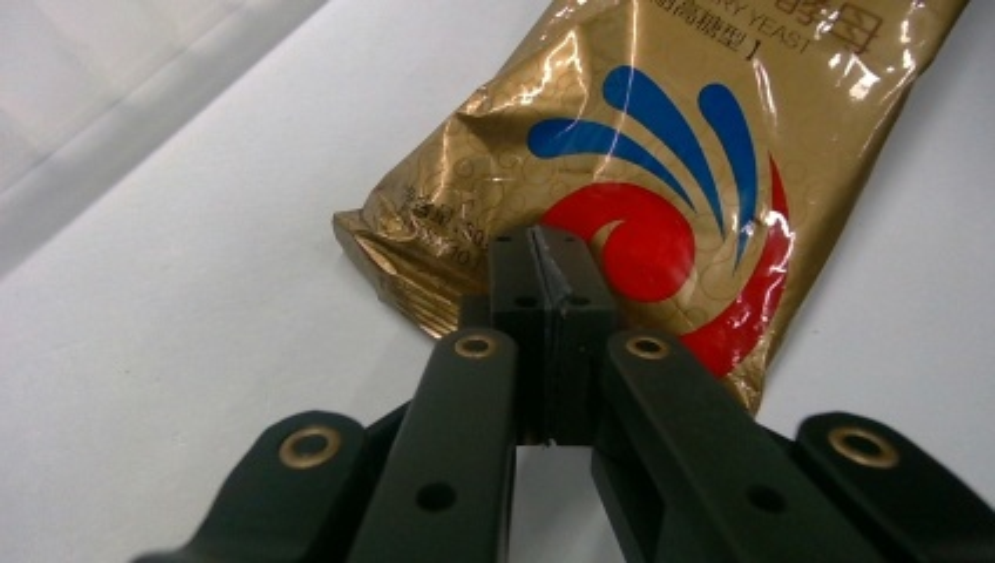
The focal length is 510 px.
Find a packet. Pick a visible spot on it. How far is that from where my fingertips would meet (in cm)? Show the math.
Where the fingertips would meet: pixel (543, 290), depth ≈ 11.2 cm
Packet: pixel (672, 132), depth ≈ 9.1 cm
Ahead = object depth - fingertip depth = 9.1 - 11.2 = -2.1 cm
Right of the fingertips ≈ 2.1 cm
Down from the fingertips ≈ -2.9 cm
Distance = sqrt(ahead^2 + right^2 + down^2) = sqrt((-2.1)^2 + 2.1^2 + (-2.9)^2) = 4.2 cm
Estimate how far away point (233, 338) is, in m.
0.112
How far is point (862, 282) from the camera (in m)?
0.114
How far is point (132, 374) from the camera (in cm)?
10.9
